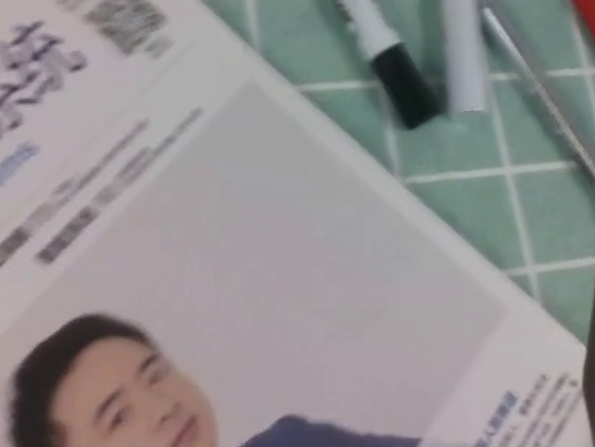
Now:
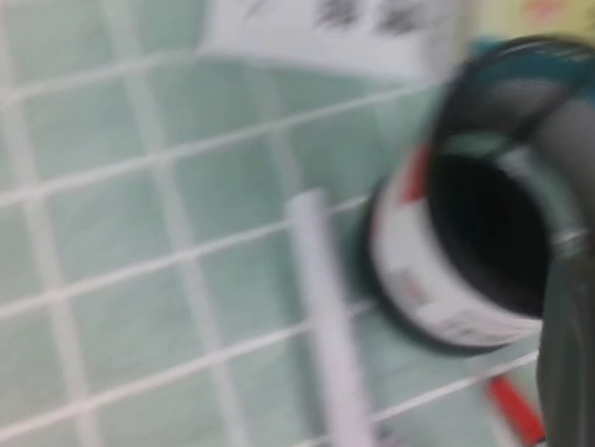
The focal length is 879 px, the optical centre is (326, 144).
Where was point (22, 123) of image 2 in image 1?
out of view
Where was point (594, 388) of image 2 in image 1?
on the gripper
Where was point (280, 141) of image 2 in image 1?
out of view
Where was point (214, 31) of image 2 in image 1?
out of view
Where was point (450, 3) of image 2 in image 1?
out of view
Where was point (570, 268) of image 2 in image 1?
on the gripper
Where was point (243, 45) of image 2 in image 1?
out of view
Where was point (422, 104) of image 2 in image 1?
out of view
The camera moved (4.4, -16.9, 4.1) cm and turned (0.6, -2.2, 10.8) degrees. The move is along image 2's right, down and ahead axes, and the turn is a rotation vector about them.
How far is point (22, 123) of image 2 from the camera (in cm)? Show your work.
In image 1: out of view, so can't triangulate
Depth by eye ≈ 33.0 cm
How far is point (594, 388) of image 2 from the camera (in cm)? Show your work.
In image 1: it moves with the camera, so can't triangulate
Depth by eye ≈ 8.1 cm
